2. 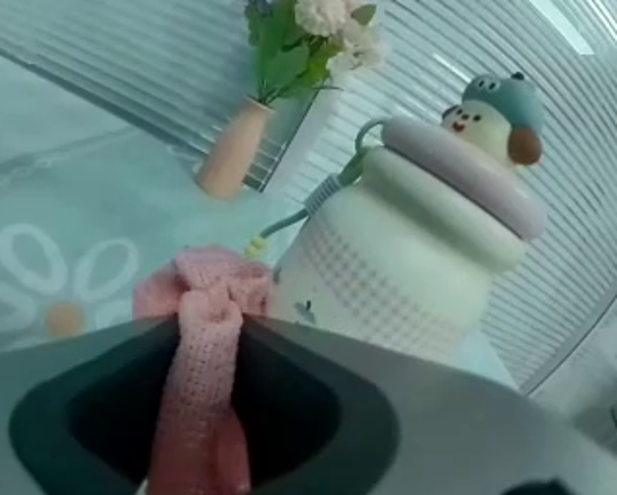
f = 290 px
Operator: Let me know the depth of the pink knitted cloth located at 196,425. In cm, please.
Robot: 9.9 centimeters.
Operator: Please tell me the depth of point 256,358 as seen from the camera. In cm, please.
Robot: 9.7 centimeters.
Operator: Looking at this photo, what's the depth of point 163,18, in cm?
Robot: 32.3 centimeters.
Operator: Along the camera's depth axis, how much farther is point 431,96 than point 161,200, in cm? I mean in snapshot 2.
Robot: 16.4 centimeters.
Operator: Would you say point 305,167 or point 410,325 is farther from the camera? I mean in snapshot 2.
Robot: Point 305,167.
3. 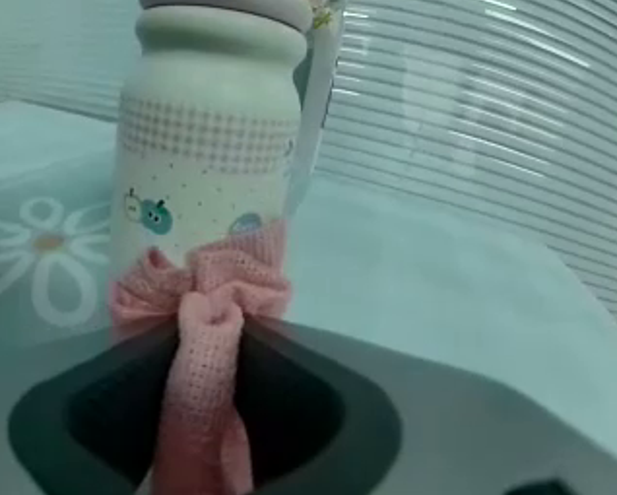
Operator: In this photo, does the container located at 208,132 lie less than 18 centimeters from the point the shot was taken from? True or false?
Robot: True.
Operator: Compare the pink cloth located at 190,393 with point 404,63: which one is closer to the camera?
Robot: The pink cloth located at 190,393.
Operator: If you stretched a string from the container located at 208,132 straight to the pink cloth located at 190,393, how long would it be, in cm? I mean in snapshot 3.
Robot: 9.0 centimeters.
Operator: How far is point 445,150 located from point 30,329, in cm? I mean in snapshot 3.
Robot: 52.4 centimeters.
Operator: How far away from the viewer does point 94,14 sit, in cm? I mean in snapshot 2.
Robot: 28.9 centimeters.
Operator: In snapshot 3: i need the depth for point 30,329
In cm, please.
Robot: 11.2 centimeters.
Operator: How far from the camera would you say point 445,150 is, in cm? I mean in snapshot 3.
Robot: 44.5 centimeters.
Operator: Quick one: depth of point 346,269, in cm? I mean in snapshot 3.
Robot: 26.5 centimeters.
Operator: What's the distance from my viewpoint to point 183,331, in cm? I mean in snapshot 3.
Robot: 9.7 centimeters.
